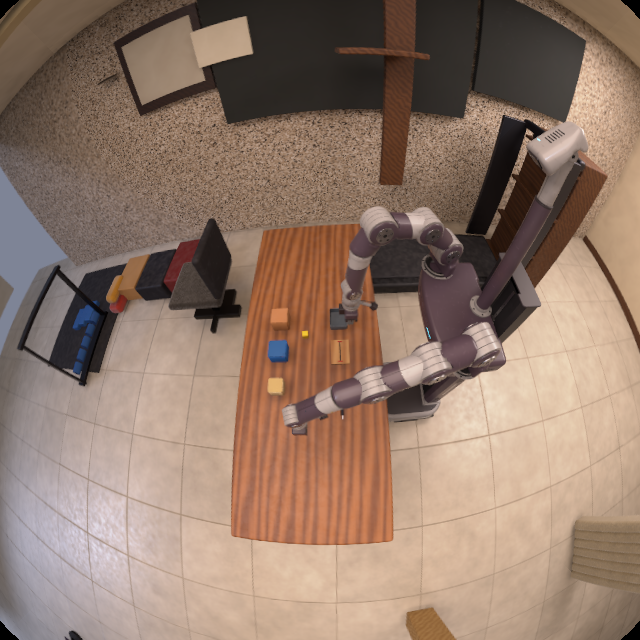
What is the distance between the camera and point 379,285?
86.22 inches

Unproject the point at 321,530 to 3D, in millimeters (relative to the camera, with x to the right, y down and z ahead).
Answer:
(6, 890, 873)

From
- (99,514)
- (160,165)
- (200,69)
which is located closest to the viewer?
(200,69)

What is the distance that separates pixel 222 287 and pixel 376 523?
5.628 ft

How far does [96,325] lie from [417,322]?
3.595 m

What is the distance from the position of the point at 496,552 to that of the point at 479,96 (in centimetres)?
378.2

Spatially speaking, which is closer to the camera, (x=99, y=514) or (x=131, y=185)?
(x=99, y=514)

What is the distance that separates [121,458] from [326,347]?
216.8 centimetres

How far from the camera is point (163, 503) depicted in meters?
1.504

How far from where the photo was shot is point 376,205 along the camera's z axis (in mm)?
2712

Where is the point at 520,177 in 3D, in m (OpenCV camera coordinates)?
(1.910, -1.357, 1.752)

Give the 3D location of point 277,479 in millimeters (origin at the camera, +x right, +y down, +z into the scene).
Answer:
(-186, 698, 1004)

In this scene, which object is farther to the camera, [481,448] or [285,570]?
[481,448]

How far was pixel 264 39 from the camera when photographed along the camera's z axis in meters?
1.136

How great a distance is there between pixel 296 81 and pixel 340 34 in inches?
21.24

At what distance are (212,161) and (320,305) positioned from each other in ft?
6.509

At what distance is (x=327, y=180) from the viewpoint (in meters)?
2.449

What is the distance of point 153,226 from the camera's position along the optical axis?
9.169 feet

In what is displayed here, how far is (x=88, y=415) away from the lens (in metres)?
1.891

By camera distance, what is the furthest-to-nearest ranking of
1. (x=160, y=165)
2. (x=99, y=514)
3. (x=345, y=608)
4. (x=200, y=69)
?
1. (x=160, y=165)
2. (x=99, y=514)
3. (x=200, y=69)
4. (x=345, y=608)

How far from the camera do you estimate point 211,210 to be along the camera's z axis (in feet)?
8.868

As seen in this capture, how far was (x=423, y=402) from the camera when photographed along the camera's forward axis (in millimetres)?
1587

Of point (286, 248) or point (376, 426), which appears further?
point (286, 248)
